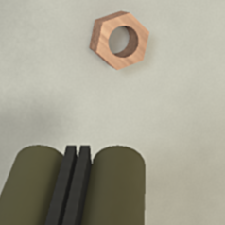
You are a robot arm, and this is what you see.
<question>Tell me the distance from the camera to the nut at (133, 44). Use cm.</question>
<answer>16.8</answer>
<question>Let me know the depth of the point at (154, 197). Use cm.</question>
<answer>19.9</answer>
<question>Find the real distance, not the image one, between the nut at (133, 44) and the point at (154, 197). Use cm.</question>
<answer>7.2</answer>
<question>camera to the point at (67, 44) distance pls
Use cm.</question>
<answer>16.6</answer>
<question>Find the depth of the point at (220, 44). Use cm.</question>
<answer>18.8</answer>
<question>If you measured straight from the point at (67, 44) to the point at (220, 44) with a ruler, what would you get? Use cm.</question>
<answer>6.9</answer>
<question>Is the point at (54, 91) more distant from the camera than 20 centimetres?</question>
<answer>No</answer>
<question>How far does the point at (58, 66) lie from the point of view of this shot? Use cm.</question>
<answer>16.8</answer>
